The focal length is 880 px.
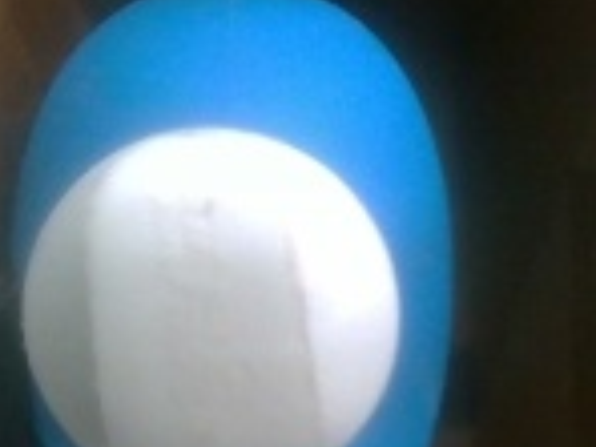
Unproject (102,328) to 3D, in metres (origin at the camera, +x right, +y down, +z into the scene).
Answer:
(-0.017, 0.009, 0.077)

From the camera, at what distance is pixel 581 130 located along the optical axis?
159 millimetres

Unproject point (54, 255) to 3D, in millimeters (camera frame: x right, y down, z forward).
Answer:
(-22, 3, 78)

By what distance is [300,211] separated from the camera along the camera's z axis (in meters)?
0.077

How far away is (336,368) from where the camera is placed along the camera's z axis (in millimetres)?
90

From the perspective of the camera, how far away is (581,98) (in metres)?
0.159

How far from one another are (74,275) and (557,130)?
0.121 metres

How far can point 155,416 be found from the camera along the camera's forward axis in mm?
85

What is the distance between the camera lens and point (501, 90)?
0.209 metres

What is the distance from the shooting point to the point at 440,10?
25.2cm

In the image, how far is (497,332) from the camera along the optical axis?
0.226 meters

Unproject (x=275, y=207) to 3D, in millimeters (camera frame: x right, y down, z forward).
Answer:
(-2, -1, 76)

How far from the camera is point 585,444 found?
164 millimetres

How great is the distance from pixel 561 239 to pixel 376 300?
3.99 inches
